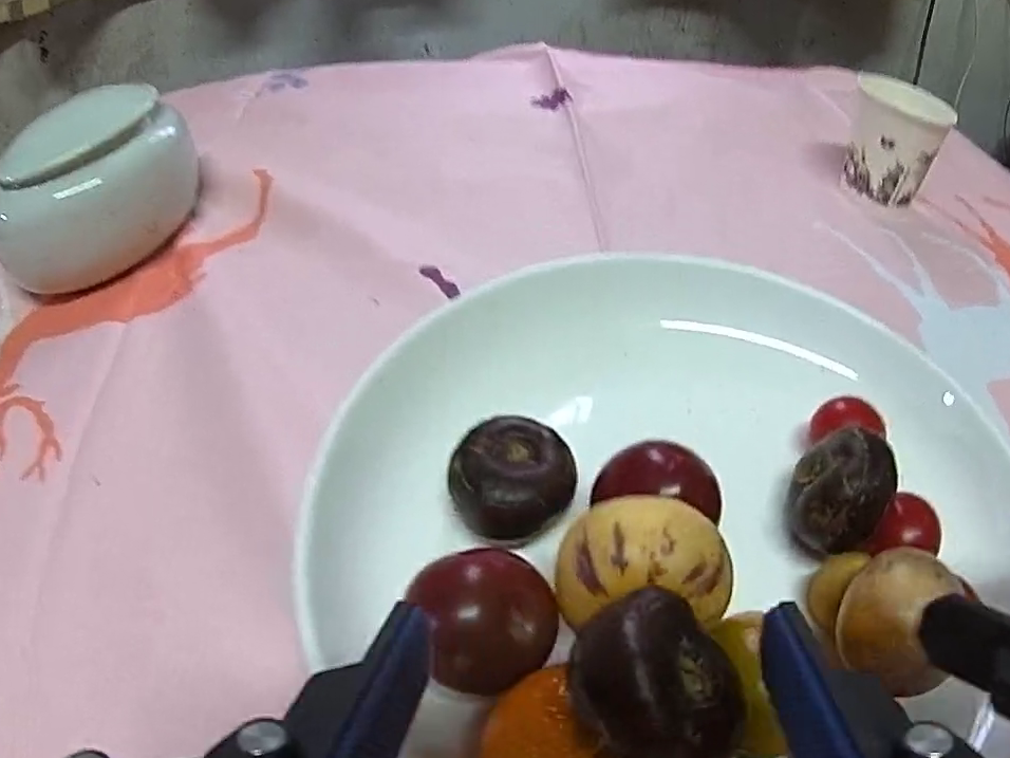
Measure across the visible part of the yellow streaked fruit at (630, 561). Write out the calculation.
Real size: about 4.3 cm
Endpoints: (555, 564), (731, 558)
Apparent size = sqrt((731 - 555)^2 + (564 - 558)^2) = 176 px
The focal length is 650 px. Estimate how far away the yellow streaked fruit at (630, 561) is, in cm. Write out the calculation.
Depth = focal length * real size / apparent size = 650 * 4.3 / 176 = 15.9 cm
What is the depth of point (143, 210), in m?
0.266
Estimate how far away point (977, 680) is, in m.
0.112
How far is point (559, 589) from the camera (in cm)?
16.1
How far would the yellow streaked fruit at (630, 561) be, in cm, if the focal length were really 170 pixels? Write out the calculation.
Depth = focal length * real size / apparent size = 170 * 4.3 / 176 = 4.2 cm
